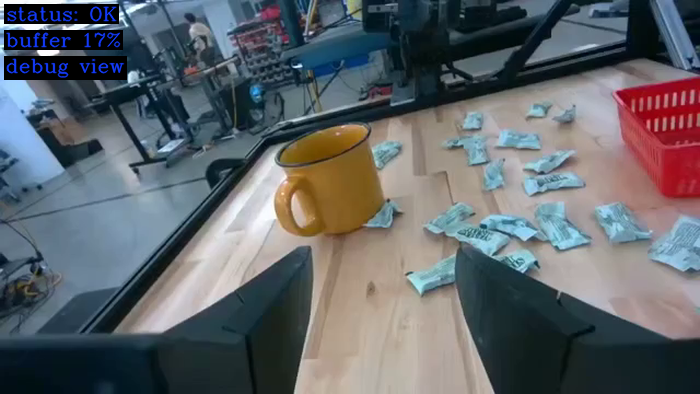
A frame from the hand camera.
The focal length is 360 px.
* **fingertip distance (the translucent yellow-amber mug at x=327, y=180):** 0.23m
